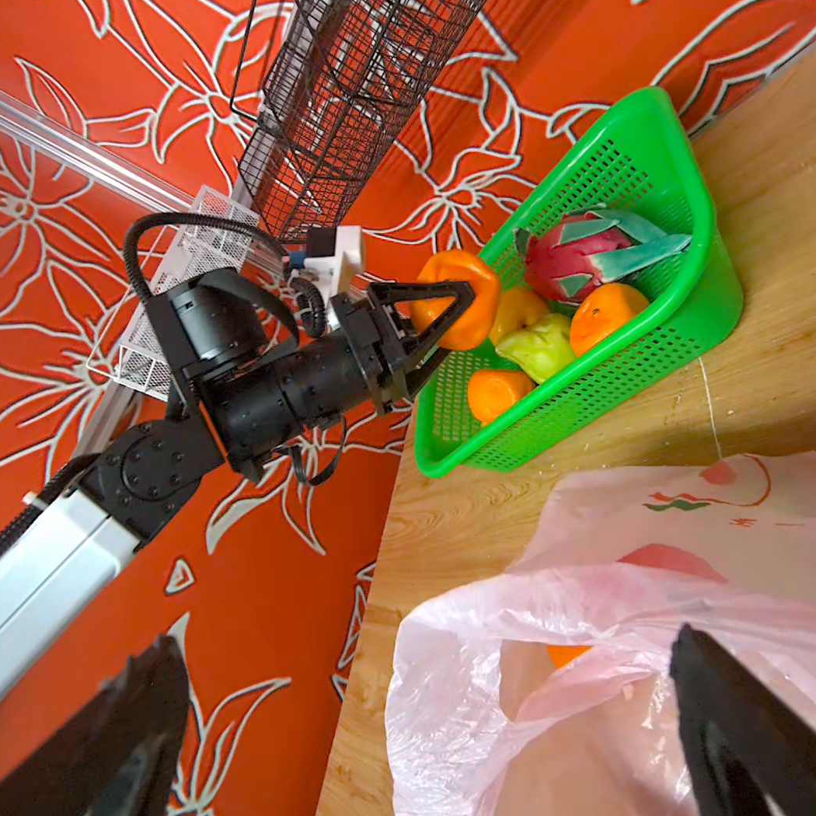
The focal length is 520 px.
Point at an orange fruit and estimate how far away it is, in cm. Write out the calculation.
Pixel: (612, 305)
Edges: (570, 336), (635, 289)
Apparent span = sqrt((635 - 570)**2 + (336 - 289)**2) = 80 px
Real span ~ 6.9 cm
Distance from the camera = focal length * real span / apparent span = 520 * 6.9 / 80 = 44.9 cm
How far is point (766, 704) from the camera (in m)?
0.073
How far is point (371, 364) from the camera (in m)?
0.361
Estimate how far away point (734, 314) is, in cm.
39.4
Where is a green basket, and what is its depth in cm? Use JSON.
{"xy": [628, 166], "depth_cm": 53.1}
